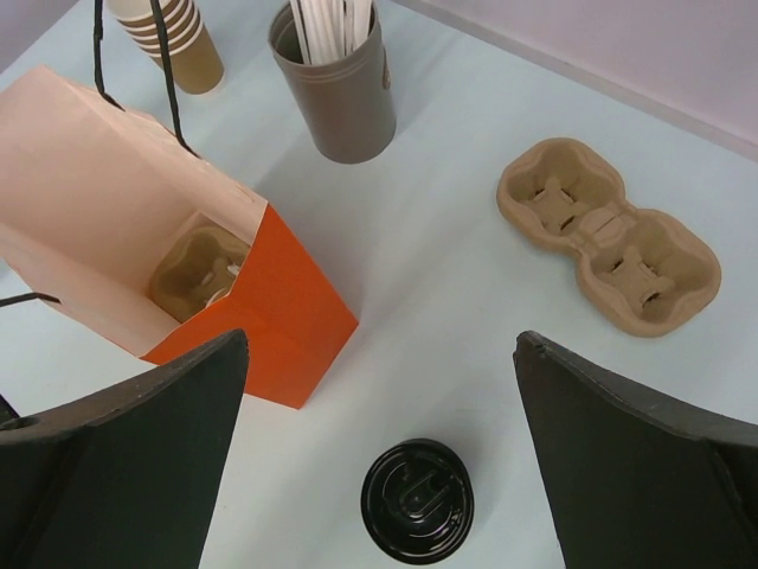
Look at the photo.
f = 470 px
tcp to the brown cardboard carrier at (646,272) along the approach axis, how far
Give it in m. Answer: 0.212m from the fingertips.
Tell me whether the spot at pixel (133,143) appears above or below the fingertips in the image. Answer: In the image, the spot at pixel (133,143) is above the fingertips.
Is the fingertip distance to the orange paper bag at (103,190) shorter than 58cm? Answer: Yes.
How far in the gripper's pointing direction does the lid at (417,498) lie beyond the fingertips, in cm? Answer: Around 2.3cm to go.
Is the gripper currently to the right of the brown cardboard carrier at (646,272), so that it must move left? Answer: No.
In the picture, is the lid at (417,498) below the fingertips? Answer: Yes.
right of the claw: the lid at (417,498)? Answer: Yes.
